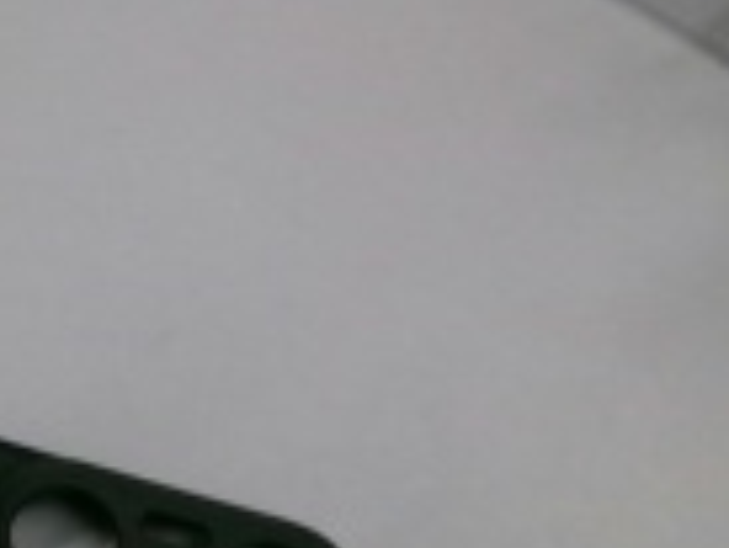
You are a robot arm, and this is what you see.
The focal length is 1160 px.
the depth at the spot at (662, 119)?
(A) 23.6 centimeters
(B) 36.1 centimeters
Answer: (B)
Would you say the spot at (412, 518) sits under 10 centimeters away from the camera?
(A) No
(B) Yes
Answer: (A)
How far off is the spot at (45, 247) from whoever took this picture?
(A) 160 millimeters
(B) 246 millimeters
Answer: (B)
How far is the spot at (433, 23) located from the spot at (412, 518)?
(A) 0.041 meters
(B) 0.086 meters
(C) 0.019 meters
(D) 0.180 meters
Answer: (D)
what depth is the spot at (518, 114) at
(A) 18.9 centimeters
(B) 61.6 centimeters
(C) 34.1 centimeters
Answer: (C)
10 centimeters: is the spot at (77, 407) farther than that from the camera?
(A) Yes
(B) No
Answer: (A)
